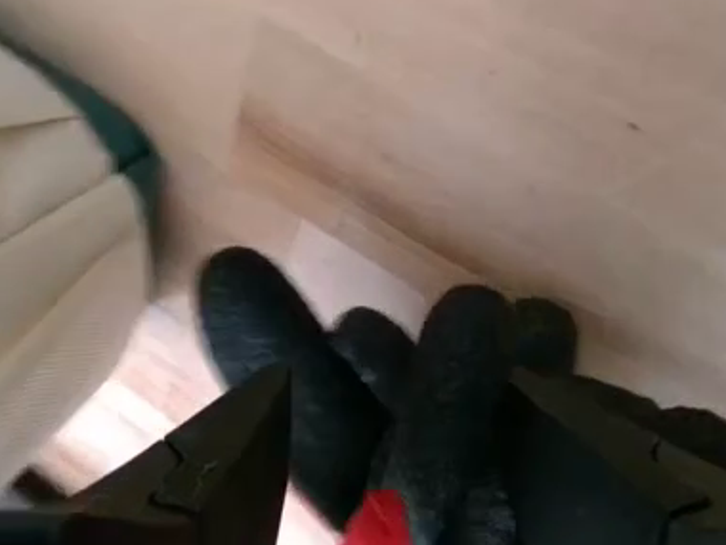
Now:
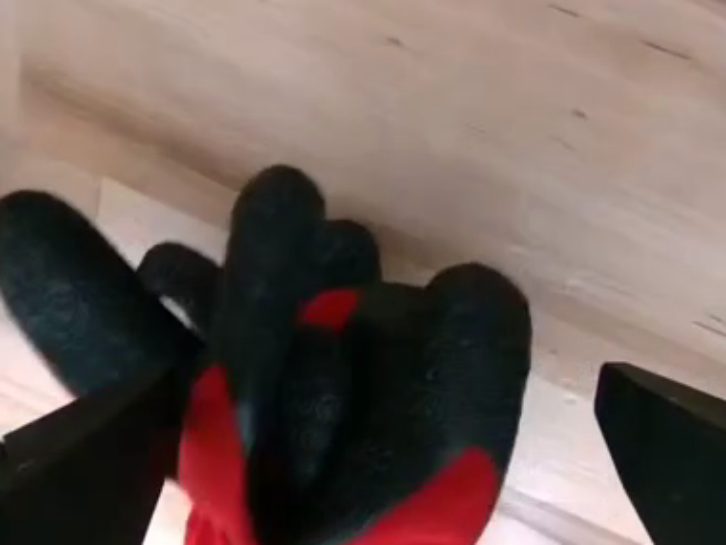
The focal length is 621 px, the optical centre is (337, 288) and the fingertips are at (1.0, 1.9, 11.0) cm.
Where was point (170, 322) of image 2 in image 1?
[355, 387]
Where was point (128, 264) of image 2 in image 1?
[321, 324]
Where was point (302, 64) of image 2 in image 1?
[523, 138]
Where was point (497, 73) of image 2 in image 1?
out of view
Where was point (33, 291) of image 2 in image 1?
[232, 343]
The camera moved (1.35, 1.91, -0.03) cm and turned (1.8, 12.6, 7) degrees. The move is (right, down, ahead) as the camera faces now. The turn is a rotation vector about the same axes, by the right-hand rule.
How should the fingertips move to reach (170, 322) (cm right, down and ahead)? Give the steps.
In image 1: (355, 387)
Lens distortion: small
Corrected for the turn = (355, 387) rotated by (-1.8, -12.6, -7) degrees = (231, 414)
Disparity in y = 414 − 322 = 92 px
Pixels from centre = 414 − 288 = 126 px
Depth = (focal length × move down − pixels from centre × move ahead) ÷ disparity = (621 × 1.91 − 126 × (-0.03)) ÷ 92 = (1186.11 − (-3.78)) ÷ 92 = 1189.89 ÷ 92 = 12.9 cm
Right of the camera = (x − centre x) × depth ÷ focal length = (170 − 337) × 12.9 ÷ 621 = -3.5 cm
Down from the camera = (y − centre y) × depth ÷ focal length = (322 − 288) × 12.9 ÷ 621 = 0.7 cm
From the fingertips = (right, down, depth) − fingertips = (-3.5, 0.7, 12.9) − (1.0, 1.9, 11.0) = (-4.5, -1.2, 1.9) cm
Is that point where the fingertips would close? no
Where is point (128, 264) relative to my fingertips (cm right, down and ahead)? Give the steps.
In image 1: (321, 324)
Lens distortion: small
Corrected for the turn = (321, 324) rotated by (-1.8, -12.6, -7) degrees = (187, 355)
Disparity in y = 355 − 264 = 91 px
Pixels from centre = 355 − 288 = 67 px
Depth = (focal length × move down − pixels from centre × move ahead) ÷ disparity = (621 × 1.91 − 67 × (-0.03)) ÷ 91 = (1186.11 − (-2.01)) ÷ 91 = 1188.12 ÷ 91 = 13.1 cm
Right of the camera = (x − centre x) × depth ÷ focal length = (128 − 337) × 13.1 ÷ 621 = -4.4 cm
Down from the camera = (y − centre y) × depth ÷ focal length = (264 − 288) × 13.1 ÷ 621 = -0.5 cm
From the fingertips = (right, down, depth) − fingertips = (-4.4, -0.5, 13.1) − (1.0, 1.9, 11.0) = (-5.4, -2.4, 2.1) cm
Is that point where the fingertips would close? no
